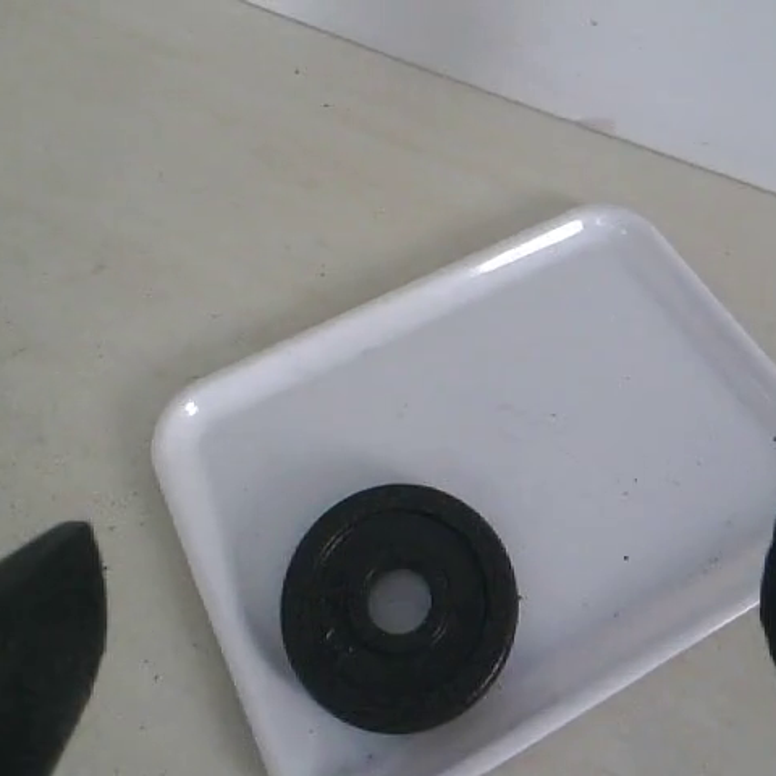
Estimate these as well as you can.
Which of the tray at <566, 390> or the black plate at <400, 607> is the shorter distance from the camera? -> The black plate
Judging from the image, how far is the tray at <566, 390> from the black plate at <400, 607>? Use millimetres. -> About 129 mm
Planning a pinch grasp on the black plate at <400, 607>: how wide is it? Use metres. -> About 0.095 m
